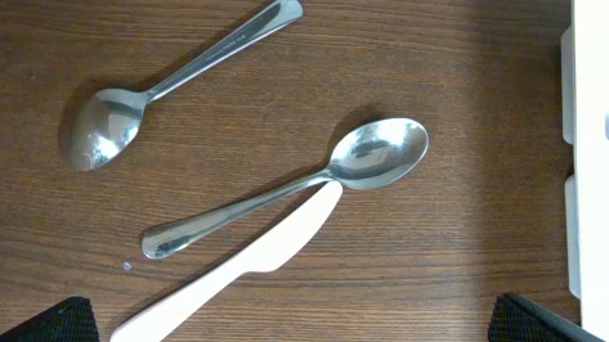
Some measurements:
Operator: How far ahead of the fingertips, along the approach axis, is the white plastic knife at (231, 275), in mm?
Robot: 140 mm
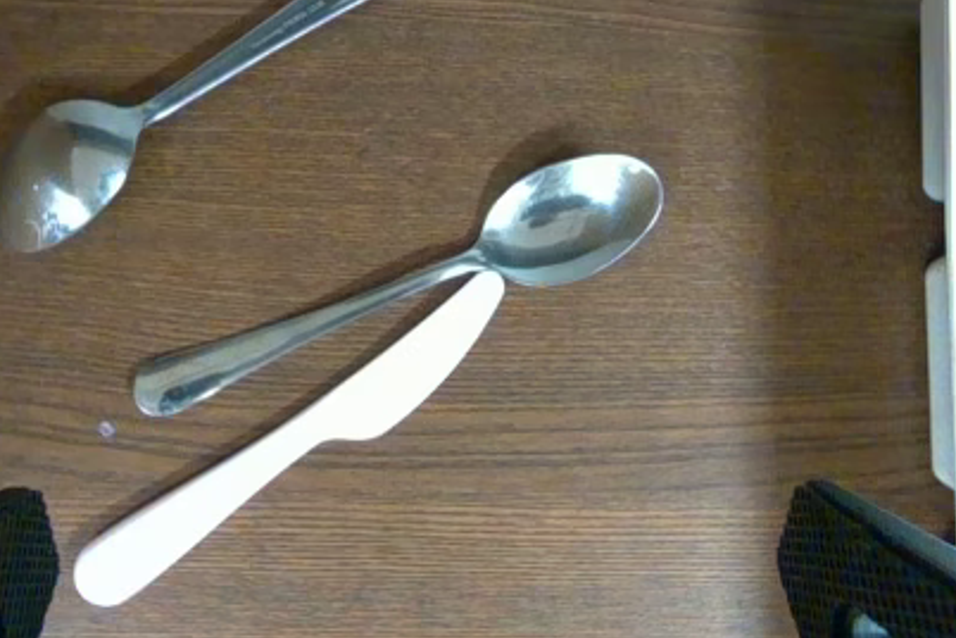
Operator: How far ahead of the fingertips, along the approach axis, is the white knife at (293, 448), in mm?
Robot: 138 mm
